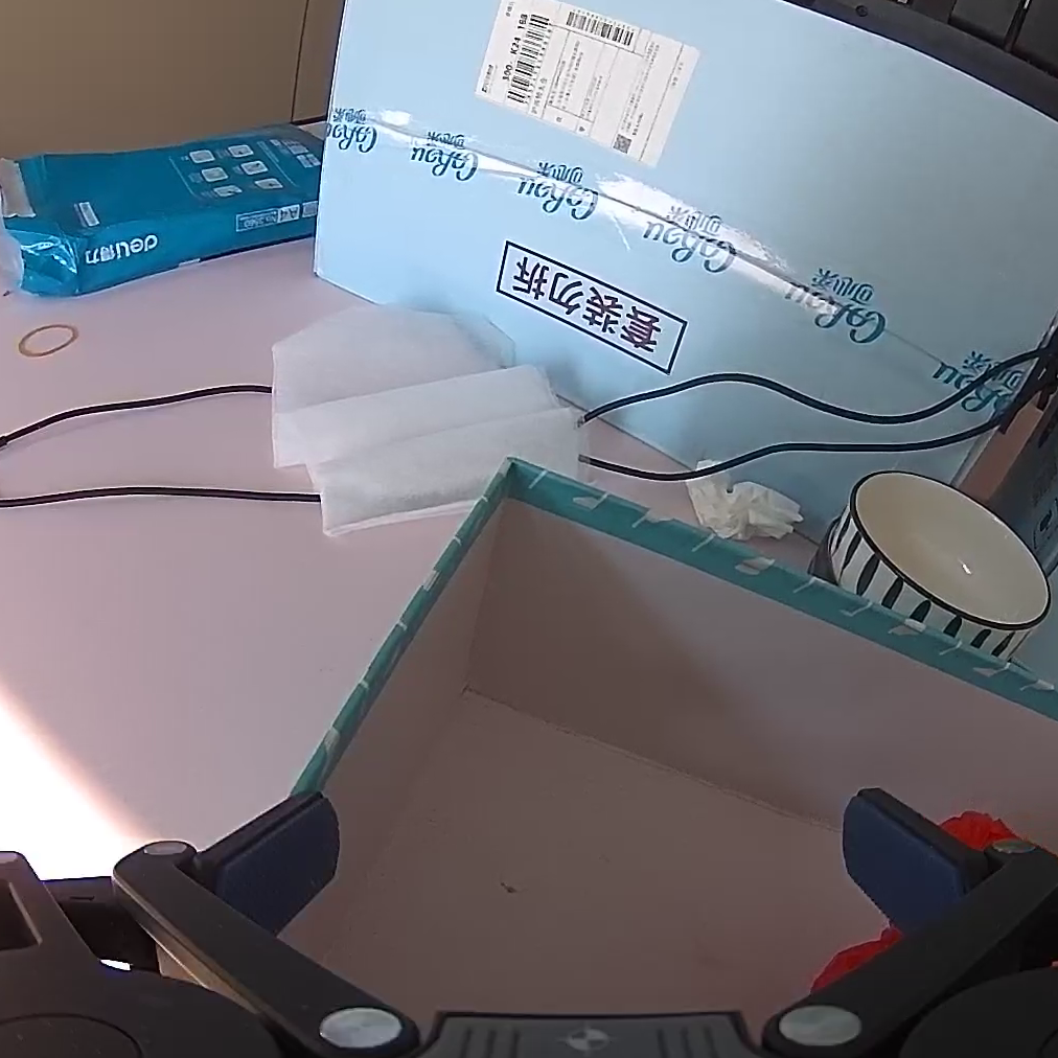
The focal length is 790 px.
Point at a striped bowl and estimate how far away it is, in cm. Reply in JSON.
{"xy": [947, 555], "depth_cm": 37.4}
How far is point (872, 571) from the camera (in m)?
0.319
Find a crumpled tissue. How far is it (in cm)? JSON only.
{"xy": [743, 508], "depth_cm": 41.0}
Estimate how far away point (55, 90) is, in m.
1.102
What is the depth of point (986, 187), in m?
0.282
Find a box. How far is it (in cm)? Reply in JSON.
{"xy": [404, 628], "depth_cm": 18.9}
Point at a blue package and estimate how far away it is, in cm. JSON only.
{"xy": [163, 210], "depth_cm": 48.1}
